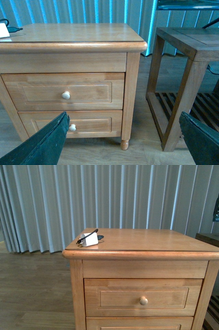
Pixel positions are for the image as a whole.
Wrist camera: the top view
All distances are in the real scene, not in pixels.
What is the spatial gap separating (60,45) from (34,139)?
32.3 centimetres

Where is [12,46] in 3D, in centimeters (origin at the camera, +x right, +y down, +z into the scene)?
(-24.9, -9.5, 34.6)

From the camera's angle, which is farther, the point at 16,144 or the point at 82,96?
the point at 16,144

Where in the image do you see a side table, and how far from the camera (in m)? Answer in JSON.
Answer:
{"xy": [191, 41], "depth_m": 0.450}

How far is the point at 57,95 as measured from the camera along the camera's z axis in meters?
0.44

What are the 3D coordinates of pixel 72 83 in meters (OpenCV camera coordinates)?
(-0.116, -0.002, 0.421)

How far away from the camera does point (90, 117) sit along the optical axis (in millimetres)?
498

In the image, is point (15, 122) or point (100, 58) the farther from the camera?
point (15, 122)

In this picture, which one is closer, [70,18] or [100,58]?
[100,58]

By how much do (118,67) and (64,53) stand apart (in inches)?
6.10

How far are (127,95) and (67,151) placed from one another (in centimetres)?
40.1

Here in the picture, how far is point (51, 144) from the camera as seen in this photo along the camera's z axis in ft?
0.24

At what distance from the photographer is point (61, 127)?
0.08m

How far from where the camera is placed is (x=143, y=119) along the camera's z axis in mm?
765

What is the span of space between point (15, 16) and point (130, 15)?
3.758 feet

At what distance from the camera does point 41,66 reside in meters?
0.39

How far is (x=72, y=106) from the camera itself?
46.9 centimetres

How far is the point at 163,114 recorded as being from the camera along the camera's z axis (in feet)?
2.36
